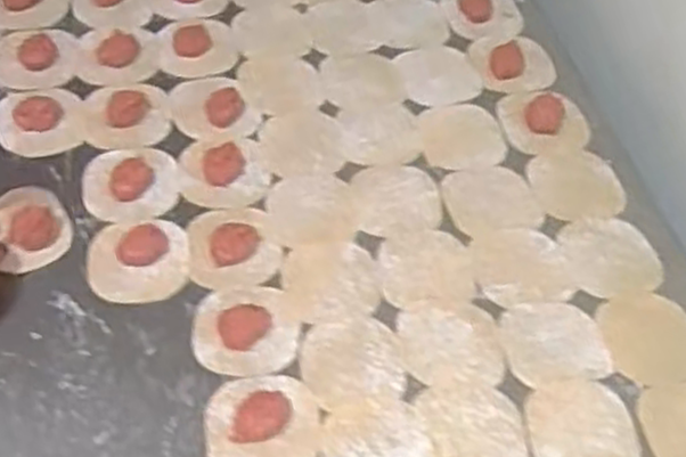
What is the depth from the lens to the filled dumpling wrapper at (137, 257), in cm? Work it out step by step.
Edge pixels: (85, 265), (190, 265)
Physical size parallel to the image plane ≈ 8.5 cm
Apparent size = 190 - 85 = 105 px
Focal length ≈ 850 px
Distance = focal length × physical size / apparent size = 850 × 8.5 / 105 = 68.8 cm
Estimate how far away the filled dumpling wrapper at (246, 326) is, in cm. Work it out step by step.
Edge pixels: (191, 333), (301, 333)
Physical size parallel to the image plane ≈ 8.5 cm
Apparent size = 301 - 191 = 110 px
Distance = focal length × physical size / apparent size = 850 × 8.5 / 110 = 65.7 cm
